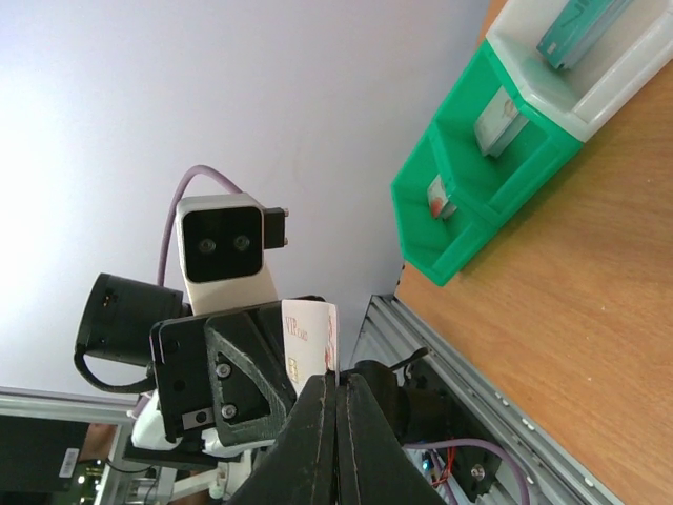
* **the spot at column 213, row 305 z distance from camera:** 22.9 cm.
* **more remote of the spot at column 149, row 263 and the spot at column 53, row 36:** The spot at column 149, row 263.
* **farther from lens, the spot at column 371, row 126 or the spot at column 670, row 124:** The spot at column 371, row 126.
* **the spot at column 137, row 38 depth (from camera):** 58.9 cm.
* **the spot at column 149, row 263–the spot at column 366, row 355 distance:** 41.5 cm.
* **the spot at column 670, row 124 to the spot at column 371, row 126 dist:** 44.6 cm.
